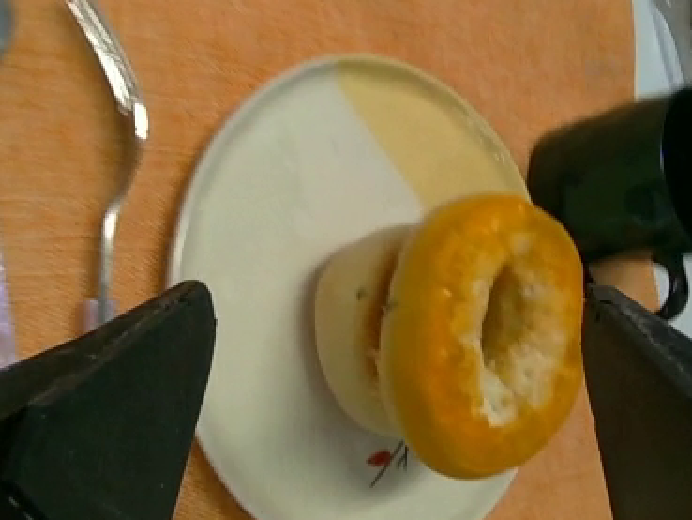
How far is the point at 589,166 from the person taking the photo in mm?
362

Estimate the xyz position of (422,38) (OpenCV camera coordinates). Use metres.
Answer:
(0.037, -0.106, 0.345)

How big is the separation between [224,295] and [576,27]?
0.28m

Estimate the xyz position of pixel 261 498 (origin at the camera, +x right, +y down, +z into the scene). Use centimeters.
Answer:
(-2.9, 8.2, 26.4)

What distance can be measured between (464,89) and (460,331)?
0.17m

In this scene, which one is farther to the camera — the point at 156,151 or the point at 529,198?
the point at 529,198

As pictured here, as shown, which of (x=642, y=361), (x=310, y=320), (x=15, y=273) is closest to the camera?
(x=642, y=361)

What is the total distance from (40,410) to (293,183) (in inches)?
8.13

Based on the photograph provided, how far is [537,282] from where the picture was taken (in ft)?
0.85

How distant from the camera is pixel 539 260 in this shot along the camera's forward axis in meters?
0.26

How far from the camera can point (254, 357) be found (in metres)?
0.27

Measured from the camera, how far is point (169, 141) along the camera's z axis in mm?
263

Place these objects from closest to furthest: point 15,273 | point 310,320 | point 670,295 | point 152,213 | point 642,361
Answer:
point 642,361 → point 15,273 → point 152,213 → point 310,320 → point 670,295

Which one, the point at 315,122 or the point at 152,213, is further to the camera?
the point at 315,122

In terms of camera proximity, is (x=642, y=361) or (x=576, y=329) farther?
(x=576, y=329)

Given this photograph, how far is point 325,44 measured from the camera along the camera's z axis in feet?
1.02

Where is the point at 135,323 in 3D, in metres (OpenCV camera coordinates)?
(-0.033, 0.010, 0.120)

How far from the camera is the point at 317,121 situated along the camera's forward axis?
299 millimetres

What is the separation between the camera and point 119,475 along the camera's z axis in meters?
0.11

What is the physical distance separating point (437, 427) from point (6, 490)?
16.6cm

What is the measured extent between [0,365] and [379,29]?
0.21m

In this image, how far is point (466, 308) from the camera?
0.24 m

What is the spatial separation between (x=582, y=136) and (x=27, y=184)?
0.867ft
